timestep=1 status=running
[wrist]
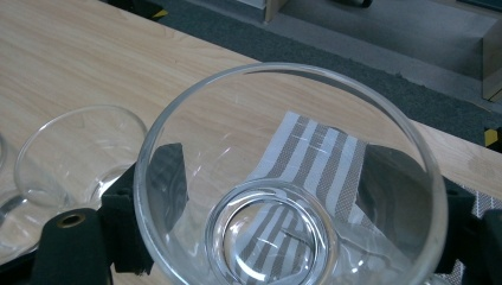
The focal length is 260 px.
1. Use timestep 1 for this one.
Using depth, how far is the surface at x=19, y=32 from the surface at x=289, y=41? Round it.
Approx. 1.2 m
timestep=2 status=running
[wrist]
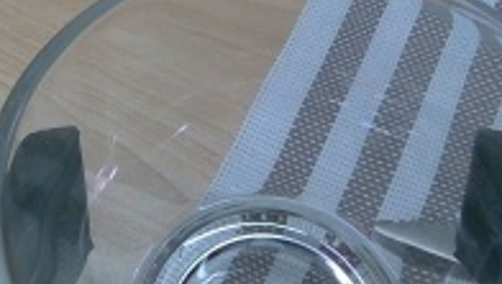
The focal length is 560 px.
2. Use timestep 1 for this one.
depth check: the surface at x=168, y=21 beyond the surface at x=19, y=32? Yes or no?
Yes
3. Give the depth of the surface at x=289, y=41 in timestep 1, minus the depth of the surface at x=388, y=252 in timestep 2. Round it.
1.2 m
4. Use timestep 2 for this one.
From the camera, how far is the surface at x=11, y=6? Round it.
Approx. 0.2 m
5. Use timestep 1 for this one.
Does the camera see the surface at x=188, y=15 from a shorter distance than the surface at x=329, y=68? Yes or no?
No
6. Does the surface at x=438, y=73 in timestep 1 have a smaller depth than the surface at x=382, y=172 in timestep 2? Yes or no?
No
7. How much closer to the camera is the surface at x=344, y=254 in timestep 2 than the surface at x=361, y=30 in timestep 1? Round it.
1.3 m
